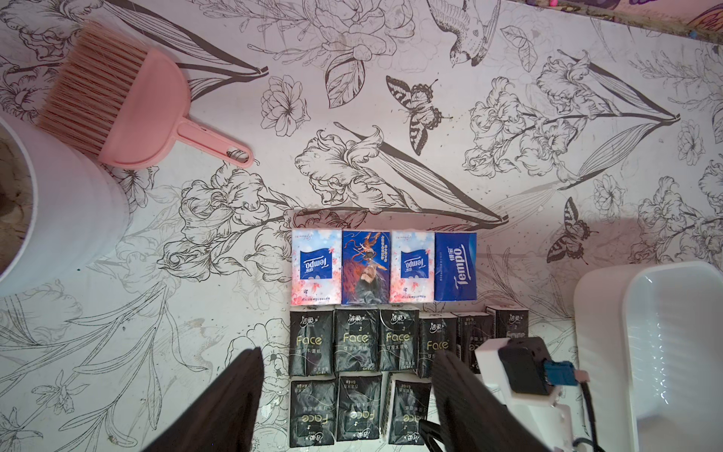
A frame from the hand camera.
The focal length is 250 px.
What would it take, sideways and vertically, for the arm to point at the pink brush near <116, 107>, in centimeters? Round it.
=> 24 centimetres to the left, 7 centimetres up
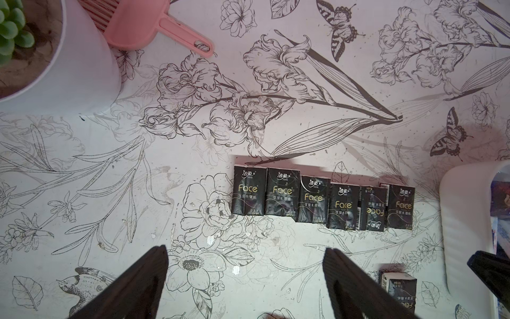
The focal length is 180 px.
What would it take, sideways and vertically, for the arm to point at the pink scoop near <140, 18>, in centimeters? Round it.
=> 15 centimetres to the left, 14 centimetres up
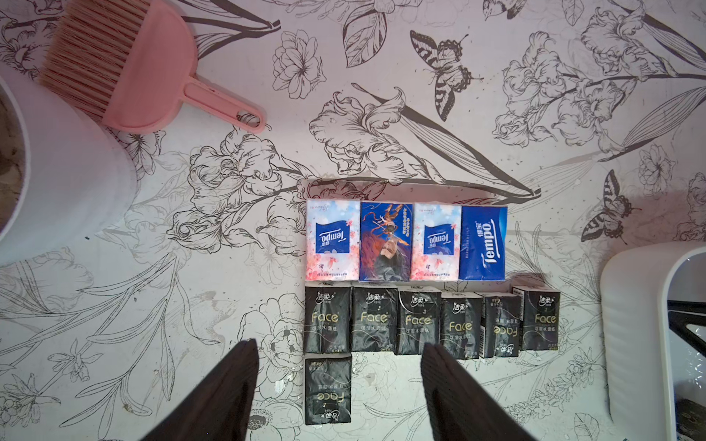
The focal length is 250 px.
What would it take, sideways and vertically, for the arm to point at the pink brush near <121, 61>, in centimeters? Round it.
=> 21 centimetres to the left, 10 centimetres up
